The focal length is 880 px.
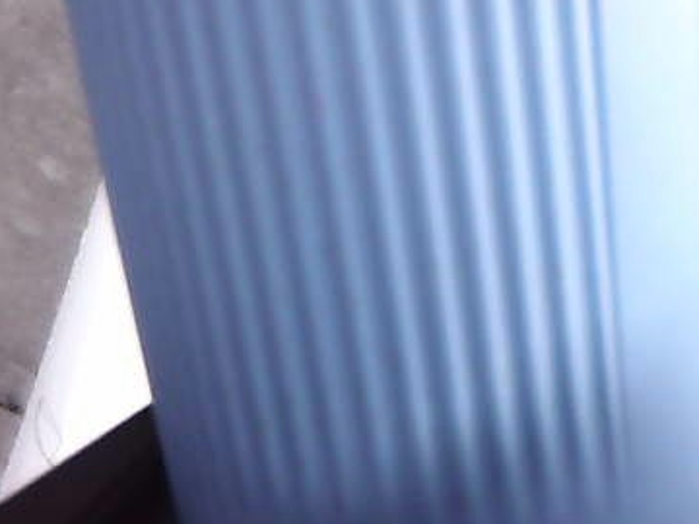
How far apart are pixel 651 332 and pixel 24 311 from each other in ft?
0.976

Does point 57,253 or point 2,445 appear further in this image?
point 57,253

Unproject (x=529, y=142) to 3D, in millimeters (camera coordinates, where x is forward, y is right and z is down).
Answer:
(66, 14, -9)

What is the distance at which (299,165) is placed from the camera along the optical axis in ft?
0.224

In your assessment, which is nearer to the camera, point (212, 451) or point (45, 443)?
point (212, 451)

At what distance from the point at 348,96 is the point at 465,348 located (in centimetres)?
2.2

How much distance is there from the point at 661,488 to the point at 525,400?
0.017 meters

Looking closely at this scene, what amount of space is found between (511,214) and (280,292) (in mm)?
19

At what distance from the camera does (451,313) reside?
7.0cm

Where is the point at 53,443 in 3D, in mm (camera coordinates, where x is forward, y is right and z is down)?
(320, -99, 60)

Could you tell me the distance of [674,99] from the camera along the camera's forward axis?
0.229 ft

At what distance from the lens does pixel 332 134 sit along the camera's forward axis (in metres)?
0.067

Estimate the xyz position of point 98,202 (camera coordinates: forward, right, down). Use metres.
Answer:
(0.379, -0.103, -0.025)

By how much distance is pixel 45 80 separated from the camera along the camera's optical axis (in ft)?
1.280

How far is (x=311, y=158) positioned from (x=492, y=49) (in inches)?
0.63

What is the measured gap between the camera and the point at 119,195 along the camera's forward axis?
0.081m

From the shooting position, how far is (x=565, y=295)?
70 mm

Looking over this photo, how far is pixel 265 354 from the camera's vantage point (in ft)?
0.245

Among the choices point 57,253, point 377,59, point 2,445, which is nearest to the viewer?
point 377,59

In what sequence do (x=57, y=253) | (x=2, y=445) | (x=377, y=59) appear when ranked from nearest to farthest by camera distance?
(x=377, y=59) → (x=2, y=445) → (x=57, y=253)

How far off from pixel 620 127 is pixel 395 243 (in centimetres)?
2.0

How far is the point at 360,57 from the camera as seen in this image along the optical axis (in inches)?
2.56
